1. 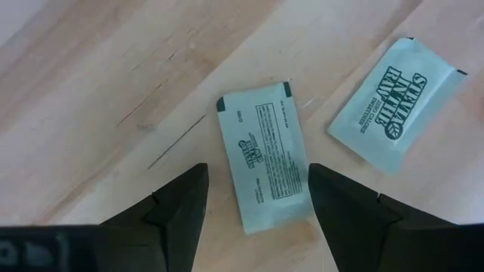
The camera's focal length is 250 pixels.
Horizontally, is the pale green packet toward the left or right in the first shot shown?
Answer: right
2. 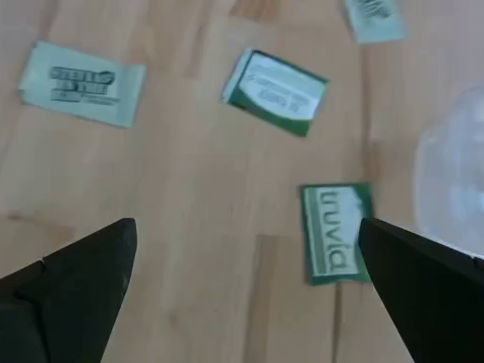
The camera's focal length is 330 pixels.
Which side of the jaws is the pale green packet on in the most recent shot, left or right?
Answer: left
